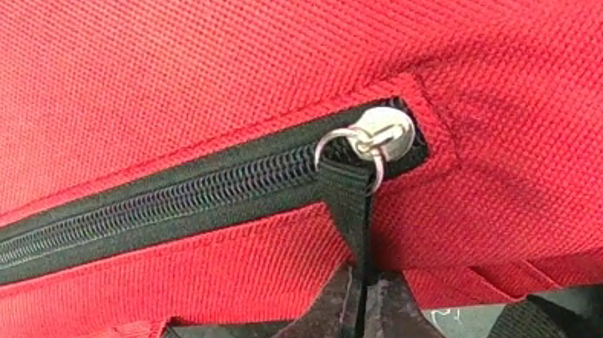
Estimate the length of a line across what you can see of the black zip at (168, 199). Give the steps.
Physical size ≈ 1.5 cm
Edges: (159, 172), (181, 237)
Size in pixels = √((181 - 159)² + (237 - 172)²) = 69 px
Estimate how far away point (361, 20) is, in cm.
10.9
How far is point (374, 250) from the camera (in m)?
0.134
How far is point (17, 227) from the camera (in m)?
0.163
